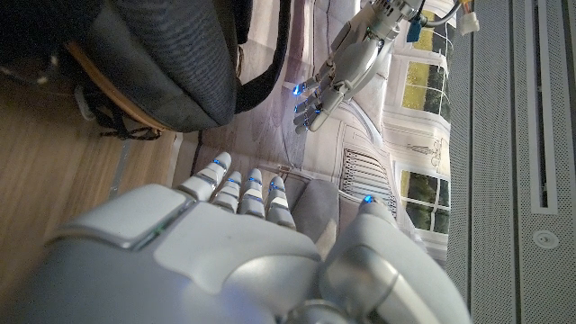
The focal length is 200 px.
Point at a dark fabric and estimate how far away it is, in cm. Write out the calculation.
Location: (317, 207)
Opposite edges: (300, 197), (338, 222)
Apparent span = sqrt((338 - 300)^2 + (222 - 197)^2) = 45 px
Actual span: about 11.6 cm
Depth = focal length * actual span / apparent span = 200 * 11.6 / 45 = 51.6 cm
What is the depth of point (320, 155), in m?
0.484
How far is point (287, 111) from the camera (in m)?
0.470
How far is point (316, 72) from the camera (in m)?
0.499
